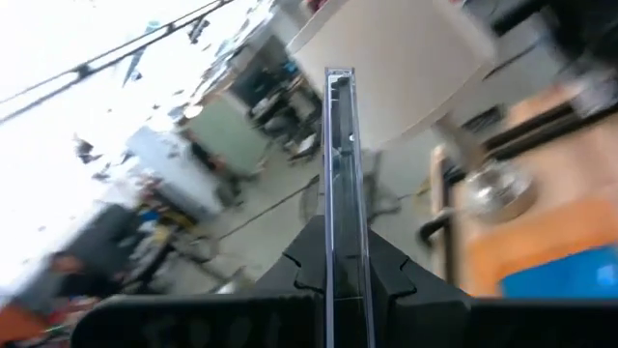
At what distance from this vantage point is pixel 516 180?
56.5 centimetres

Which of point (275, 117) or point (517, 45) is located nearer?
point (517, 45)

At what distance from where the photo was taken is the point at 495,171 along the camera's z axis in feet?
1.93

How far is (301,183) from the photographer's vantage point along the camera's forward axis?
4.09 metres

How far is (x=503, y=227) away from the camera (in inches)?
21.87

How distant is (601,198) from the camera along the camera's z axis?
46.8 centimetres

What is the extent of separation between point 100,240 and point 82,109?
1.74 meters

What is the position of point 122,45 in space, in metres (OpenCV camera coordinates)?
(-2.380, -1.640, 3.887)

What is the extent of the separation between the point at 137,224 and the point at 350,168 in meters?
3.58

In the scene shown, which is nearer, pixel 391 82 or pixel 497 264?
pixel 391 82

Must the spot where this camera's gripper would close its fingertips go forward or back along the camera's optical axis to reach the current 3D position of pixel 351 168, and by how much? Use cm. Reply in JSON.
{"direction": "back", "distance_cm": 2.1}

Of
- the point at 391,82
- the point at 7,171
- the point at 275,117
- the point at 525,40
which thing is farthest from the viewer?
the point at 275,117

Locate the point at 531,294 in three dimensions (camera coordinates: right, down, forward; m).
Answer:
(0.298, 0.159, 0.420)

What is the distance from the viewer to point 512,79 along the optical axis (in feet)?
7.41

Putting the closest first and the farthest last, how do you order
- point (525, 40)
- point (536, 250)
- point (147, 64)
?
point (536, 250) → point (525, 40) → point (147, 64)

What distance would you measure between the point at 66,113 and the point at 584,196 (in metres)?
4.57

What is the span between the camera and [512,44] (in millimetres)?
2550

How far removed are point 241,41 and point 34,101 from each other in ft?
9.07

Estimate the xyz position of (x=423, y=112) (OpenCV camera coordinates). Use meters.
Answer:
(0.149, -0.085, 0.416)

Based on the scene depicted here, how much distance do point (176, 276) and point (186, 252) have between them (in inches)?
27.34

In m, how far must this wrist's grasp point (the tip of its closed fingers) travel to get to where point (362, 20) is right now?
0.35

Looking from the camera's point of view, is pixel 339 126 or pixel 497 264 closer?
pixel 339 126

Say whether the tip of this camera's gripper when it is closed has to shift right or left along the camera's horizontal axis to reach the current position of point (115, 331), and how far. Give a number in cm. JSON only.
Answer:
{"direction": "left", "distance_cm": 3.3}

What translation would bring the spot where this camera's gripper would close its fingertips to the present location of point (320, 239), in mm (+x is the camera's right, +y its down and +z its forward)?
(-8, -2, -25)

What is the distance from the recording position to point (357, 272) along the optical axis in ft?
0.26

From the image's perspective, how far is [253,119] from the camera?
4.60 meters

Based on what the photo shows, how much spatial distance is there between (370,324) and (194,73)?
5.14m
